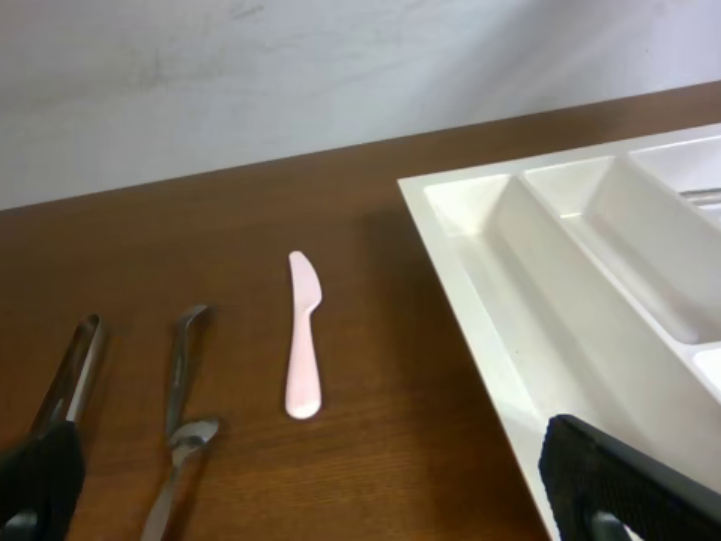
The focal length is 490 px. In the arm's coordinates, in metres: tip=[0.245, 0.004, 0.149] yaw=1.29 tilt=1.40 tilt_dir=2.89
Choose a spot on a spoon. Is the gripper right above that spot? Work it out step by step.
Spoon: at (182, 450)
Where the gripper would land: below the picture
Error right in the picture ≈ -0.104 m
Error up in the picture ≈ 0.112 m
Picture right, in the arm's axes = (cos(yaw), sin(yaw)) = (cos(1.29), sin(1.29)) = (0.277, 0.961)
Picture up, in the arm's axes = (-sin(yaw), cos(yaw)) = (-0.961, 0.277)
Move = error right × picture right + error up × picture up = -0.104 × (0.277, 0.961) + 0.112 × (-0.961, 0.277) = (-0.136, -0.069) m
Goal = tip + move = (0.245, 0.004) + (-0.136, -0.069) = (0.109, -0.065) m
Distance to move = √((-0.136)² + (-0.069)²) = 0.153 m
Lined up (within 0.02 m)? 0.153 ≥ 0.02, so no
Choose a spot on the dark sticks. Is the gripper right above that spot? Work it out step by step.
Dark sticks: at (74, 368)
Where the gripper would land: below the picture
Error right in the picture ≈ -0.203 m
Error up in the picture ≈ 0.186 m
Picture right, in the arm's axes = (cos(yaw), sin(yaw)) = (cos(1.29), sin(1.29)) = (0.277, 0.961)
Picture up, in the arm's axes = (-sin(yaw), cos(yaw)) = (-0.961, 0.277)
Move = error right × picture right + error up × picture up = -0.203 × (0.277, 0.961) + 0.186 × (-0.961, 0.277) = (-0.235, -0.144) m
Goal = tip + move = (0.245, 0.004) + (-0.235, -0.144) = (0.010, -0.140) m
Distance to move = √((-0.235)² + (-0.144)²) = 0.276 m
Lined up (within 0.02 m)? 0.276 ≥ 0.02, so no
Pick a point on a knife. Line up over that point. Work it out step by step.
Knife: at (302, 353)
Where the gripper would land: below the picture
Error right in the picture ≈ -0.035 m
Error up in the picture ≈ 0.178 m
Picture right, in the arm's axes = (cos(yaw), sin(yaw)) = (cos(1.29), sin(1.29)) = (0.277, 0.961)
Picture up, in the arm's axes = (-sin(yaw), cos(yaw)) = (-0.961, 0.277)
Move = error right × picture right + error up × picture up = -0.035 × (0.277, 0.961) + 0.178 × (-0.961, 0.277) = (-0.181, 0.016) m
Goal = tip + move = (0.245, 0.004) + (-0.181, 0.016) = (0.064, 0.020) m
Distance to move = √((-0.181)² + 0.016²) = 0.182 m
Lined up before moving (within 0.02 m)? 0.182 ≥ 0.02, so no
